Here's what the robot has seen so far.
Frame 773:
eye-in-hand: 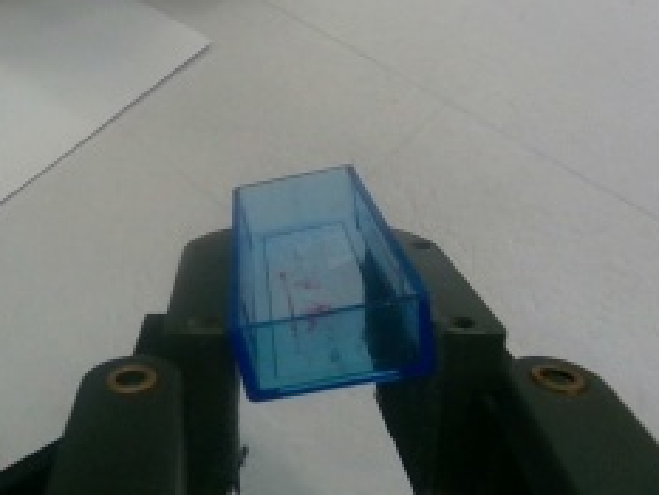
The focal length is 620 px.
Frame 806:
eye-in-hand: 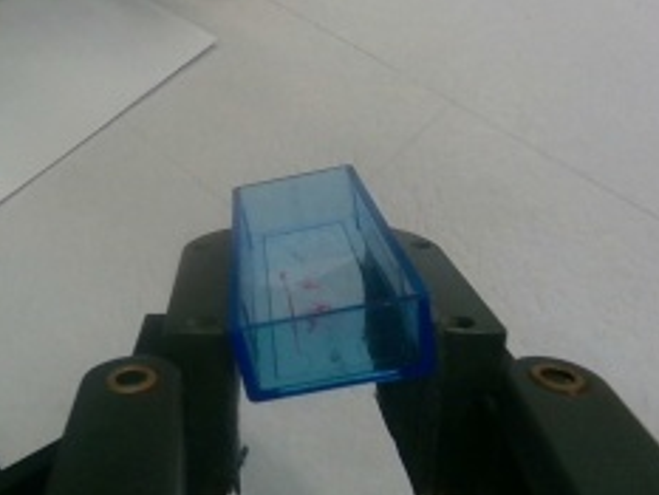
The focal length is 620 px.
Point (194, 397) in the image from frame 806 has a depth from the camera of 7.6 cm.
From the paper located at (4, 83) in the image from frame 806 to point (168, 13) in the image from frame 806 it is 7.9 cm.
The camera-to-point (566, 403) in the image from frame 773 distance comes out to 7.0 cm.
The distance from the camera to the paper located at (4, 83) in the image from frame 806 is 24.6 cm.
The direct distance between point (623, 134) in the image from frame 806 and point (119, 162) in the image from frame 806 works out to 18.4 cm.
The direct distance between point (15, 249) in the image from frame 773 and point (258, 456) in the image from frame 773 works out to 11.2 cm.
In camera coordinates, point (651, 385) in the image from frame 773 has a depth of 18.5 cm.
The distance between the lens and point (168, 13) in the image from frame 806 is 27.0 cm.
